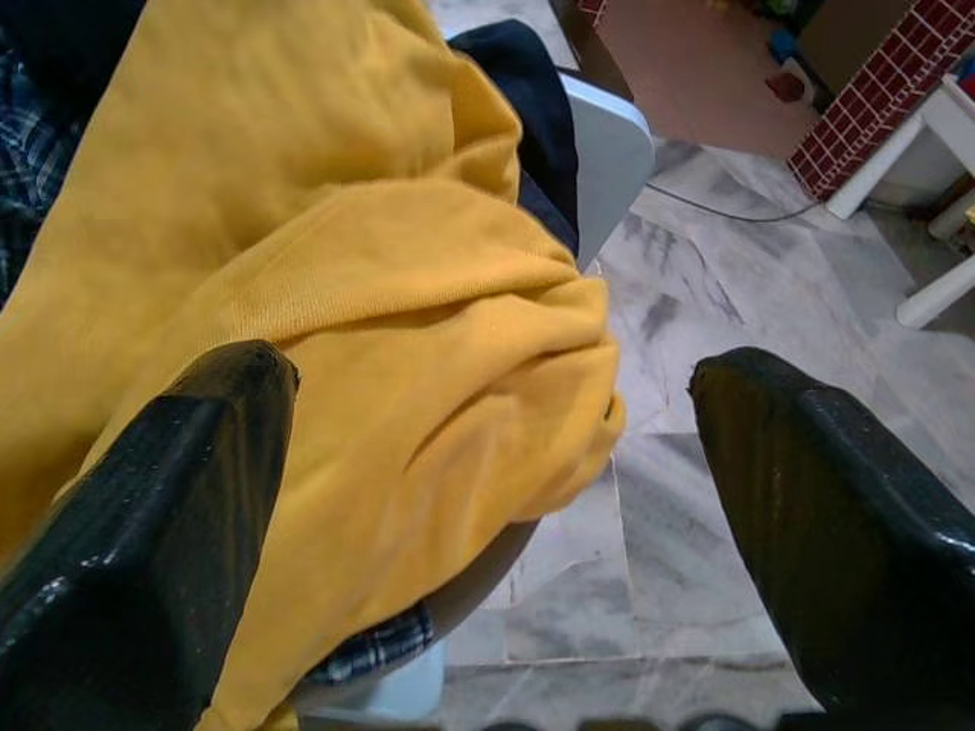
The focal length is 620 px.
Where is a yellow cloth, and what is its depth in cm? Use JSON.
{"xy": [293, 178], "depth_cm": 19.6}
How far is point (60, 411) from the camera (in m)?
0.155
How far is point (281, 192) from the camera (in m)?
0.195
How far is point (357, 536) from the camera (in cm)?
16.6
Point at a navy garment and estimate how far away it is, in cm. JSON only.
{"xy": [509, 52], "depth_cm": 36.4}
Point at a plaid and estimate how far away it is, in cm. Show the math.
Pixel: (404, 635)
Edges: (313, 681), (431, 621)
Size in the image = sqrt((431 - 313)**2 + (681 - 621)**2) = 132 px
Physical size ~ 4.4 cm
Distance = focal length * physical size / size in the image = 620 * 4.4 / 132 = 20.7 cm
